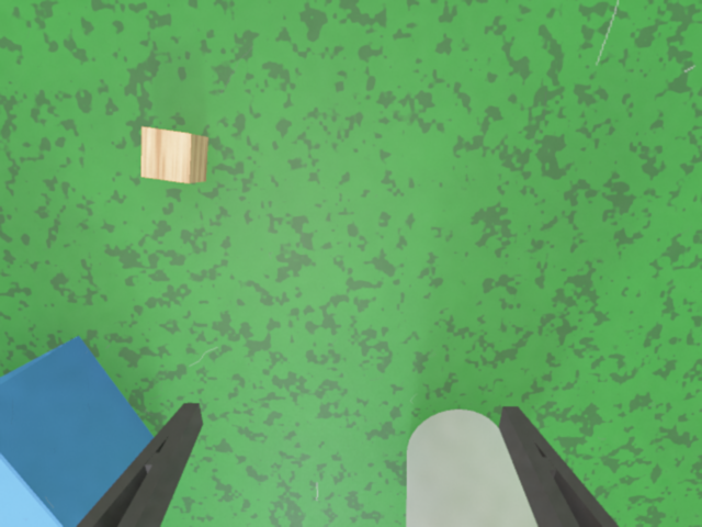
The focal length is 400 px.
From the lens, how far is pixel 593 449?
249 millimetres

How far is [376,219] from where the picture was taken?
0.705 feet

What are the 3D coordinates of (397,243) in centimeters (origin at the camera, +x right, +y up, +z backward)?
(2.6, 1.1, -21.8)

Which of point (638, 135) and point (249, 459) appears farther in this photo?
point (249, 459)

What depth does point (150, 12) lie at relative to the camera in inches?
7.54

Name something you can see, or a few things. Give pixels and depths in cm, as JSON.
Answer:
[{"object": "cup", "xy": [463, 475], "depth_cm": 18.3}, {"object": "box", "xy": [63, 438], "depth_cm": 19.4}, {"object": "block", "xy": [173, 156], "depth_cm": 18.6}]

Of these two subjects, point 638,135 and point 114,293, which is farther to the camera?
point 114,293

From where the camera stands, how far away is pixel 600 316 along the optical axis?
228 millimetres

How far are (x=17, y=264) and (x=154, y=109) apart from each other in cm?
11.8

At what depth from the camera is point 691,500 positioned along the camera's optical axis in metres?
0.257

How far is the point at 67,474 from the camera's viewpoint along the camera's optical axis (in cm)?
18.8

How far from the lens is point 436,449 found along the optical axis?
0.211 metres

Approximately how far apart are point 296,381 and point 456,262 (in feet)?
0.383

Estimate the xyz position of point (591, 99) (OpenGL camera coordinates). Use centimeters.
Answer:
(12.1, 8.2, -20.0)

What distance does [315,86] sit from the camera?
199 millimetres

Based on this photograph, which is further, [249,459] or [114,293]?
[249,459]

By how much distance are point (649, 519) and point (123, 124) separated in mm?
398

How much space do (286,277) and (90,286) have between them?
11.1 cm
